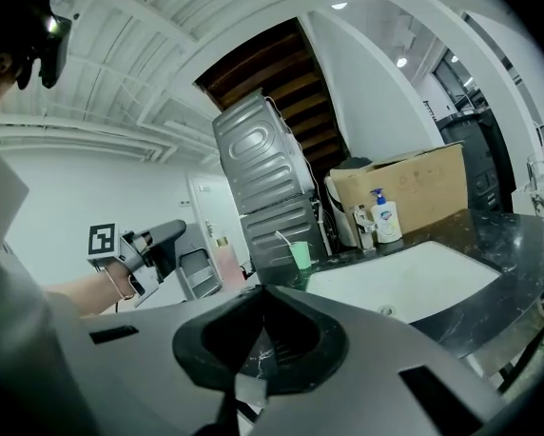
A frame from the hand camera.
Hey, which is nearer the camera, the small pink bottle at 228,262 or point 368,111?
The small pink bottle at 228,262.

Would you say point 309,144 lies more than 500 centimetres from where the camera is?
No.

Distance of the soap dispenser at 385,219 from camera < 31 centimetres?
No.

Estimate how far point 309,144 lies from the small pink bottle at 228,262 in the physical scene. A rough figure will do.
Approx. 217 centimetres.

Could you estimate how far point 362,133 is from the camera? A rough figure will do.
Approx. 135 centimetres.

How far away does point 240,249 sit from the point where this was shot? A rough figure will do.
Approx. 319 centimetres.

